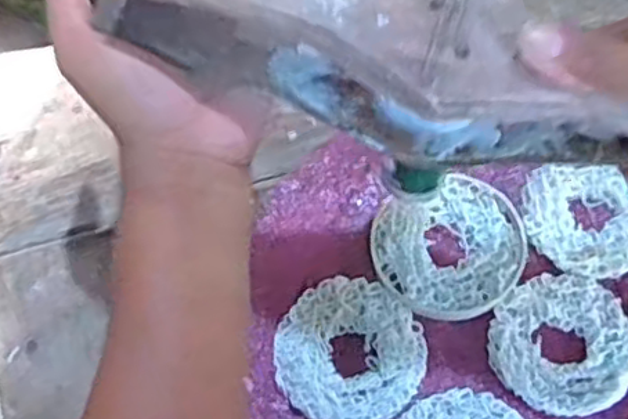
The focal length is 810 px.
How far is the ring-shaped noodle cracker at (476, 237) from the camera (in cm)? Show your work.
Opposite edges: (369, 248), (528, 249)
Actual size ≈ 9.0 cm
Size in the image = √((528 − 369)² + (249 − 248)²) = 159 px
Distance = focal length × actual size ÷ size in the image = 810 × 9.0 ÷ 159 = 45.8 cm
